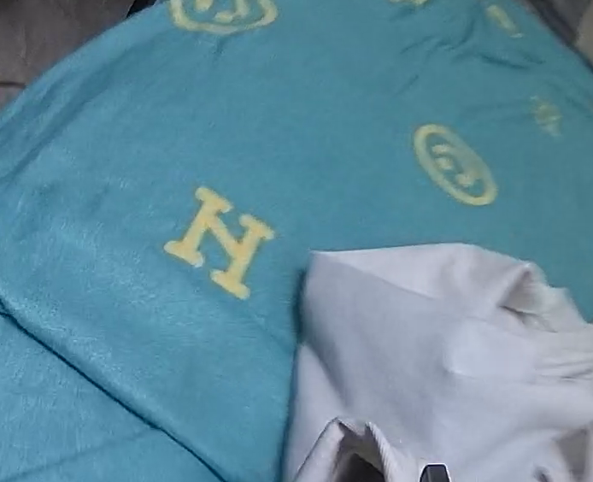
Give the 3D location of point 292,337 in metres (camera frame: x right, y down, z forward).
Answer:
(-0.002, 0.044, 0.290)

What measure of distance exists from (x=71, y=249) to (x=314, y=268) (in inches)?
4.26

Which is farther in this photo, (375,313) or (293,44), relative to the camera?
(293,44)

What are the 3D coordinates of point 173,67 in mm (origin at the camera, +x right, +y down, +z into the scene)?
(-75, -104, 369)

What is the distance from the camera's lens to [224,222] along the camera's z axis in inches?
12.17

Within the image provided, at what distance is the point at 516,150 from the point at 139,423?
0.418 meters

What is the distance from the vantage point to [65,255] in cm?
25.5

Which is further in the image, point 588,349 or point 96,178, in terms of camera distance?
point 588,349

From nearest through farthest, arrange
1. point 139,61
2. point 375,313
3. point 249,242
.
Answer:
point 375,313
point 249,242
point 139,61

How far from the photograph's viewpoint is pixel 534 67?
2.150 feet

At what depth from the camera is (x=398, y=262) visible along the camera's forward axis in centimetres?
30.4

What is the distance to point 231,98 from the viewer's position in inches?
14.50

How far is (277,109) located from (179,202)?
10.7 cm

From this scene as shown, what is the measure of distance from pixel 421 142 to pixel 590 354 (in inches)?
7.45

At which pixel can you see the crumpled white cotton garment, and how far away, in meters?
(469, 373), 0.235 meters

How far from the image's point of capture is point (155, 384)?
0.780 feet

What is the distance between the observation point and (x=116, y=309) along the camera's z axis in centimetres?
25.0

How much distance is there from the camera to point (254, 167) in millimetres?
342
